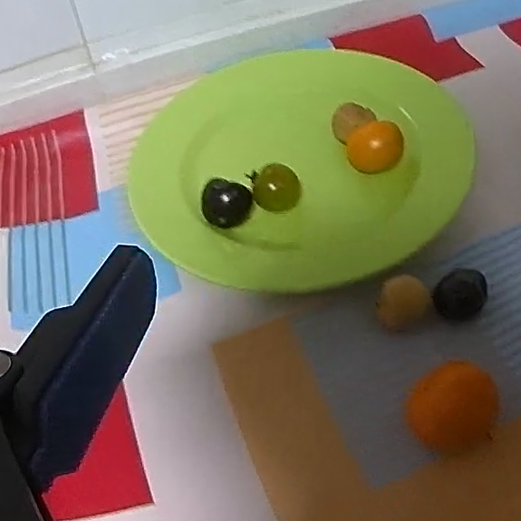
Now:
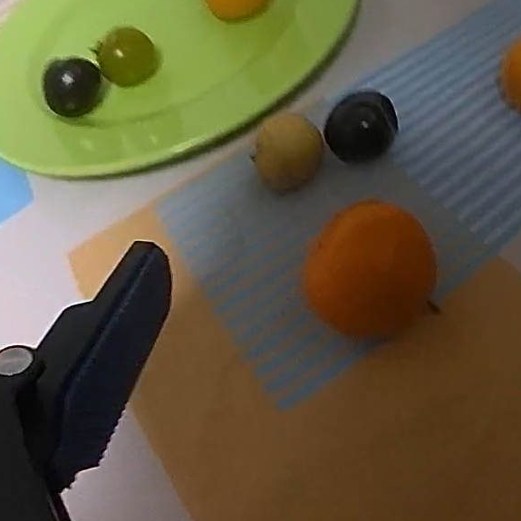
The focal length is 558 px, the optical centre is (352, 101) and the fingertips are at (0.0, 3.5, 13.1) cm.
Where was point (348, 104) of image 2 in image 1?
[454, 278]
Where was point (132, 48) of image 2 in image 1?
[283, 184]
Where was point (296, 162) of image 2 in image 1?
[411, 316]
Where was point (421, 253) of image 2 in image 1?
[495, 405]
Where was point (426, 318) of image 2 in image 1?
[484, 444]
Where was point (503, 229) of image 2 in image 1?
out of view
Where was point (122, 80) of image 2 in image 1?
[269, 206]
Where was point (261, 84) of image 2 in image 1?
[386, 243]
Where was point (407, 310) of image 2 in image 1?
[477, 439]
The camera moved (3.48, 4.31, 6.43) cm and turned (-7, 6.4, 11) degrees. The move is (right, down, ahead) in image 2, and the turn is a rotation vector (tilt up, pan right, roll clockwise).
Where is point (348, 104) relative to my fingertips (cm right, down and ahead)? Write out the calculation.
In image 1: (454, 278)
Lens distortion: too large to triangulate
Depth ≈ 20.0 cm
Right of the camera = (x − centre x) × depth / focal length = (348 − 352) × 20.0 / 558 = -0.1 cm
Down from the camera = (y − centre y) × depth / focal length = (104 − 101) × 20.0 / 558 = 0.1 cm
Offset = (right, down, depth) − fingertips = (-0.1, 0.1, 20.0) − (0.0, 3.5, 13.1) = (-0.1, -3.4, 6.9) cm
Between the fingers? no
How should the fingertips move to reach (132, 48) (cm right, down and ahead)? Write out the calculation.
In image 1: (283, 184)
Lens distortion: too large to triangulate
Depth ≈ 24.2 cm
Right of the camera ≈ -10.1 cm
Down from the camera ≈ -2.5 cm
Offset = (right, down, depth) − fingertips = (-10.1, -2.5, 24.2) − (0.0, 3.5, 13.1) = (-10.1, -6.0, 11.1) cm
Between the fingers? no
